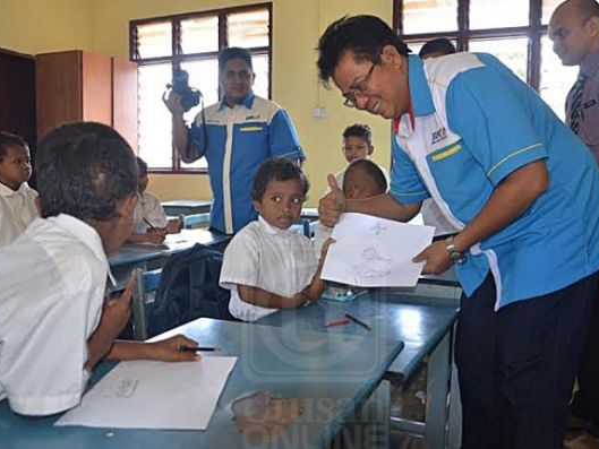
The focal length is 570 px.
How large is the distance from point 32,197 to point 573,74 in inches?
174

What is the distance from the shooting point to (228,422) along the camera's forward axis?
81cm

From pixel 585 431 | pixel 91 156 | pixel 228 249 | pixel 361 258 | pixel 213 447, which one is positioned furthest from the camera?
pixel 585 431

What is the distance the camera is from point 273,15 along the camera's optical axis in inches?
237

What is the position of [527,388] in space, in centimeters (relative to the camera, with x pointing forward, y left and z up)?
(122, -49, -35)

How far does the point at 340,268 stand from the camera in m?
1.45

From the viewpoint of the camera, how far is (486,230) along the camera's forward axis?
115 cm

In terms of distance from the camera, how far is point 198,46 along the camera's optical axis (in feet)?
21.5

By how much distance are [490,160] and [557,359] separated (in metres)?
0.45

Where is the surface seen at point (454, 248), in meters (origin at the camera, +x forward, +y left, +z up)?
(1.23, -0.34, -0.05)

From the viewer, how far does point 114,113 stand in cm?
634

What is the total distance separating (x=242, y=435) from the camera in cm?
77

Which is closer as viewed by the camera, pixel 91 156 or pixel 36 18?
pixel 91 156

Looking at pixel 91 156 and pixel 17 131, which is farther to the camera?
pixel 17 131

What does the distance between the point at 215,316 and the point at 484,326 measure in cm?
81

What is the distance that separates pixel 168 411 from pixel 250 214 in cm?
230

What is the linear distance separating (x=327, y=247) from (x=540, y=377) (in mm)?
601

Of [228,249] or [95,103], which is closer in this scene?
[228,249]

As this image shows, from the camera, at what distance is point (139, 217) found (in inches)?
123

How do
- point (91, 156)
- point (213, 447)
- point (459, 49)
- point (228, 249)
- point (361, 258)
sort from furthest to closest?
point (459, 49), point (228, 249), point (361, 258), point (91, 156), point (213, 447)

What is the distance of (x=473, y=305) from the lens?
1409mm

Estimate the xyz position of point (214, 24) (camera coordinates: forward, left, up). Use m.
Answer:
(6.44, 0.95, 2.26)

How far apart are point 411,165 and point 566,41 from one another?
0.95 metres
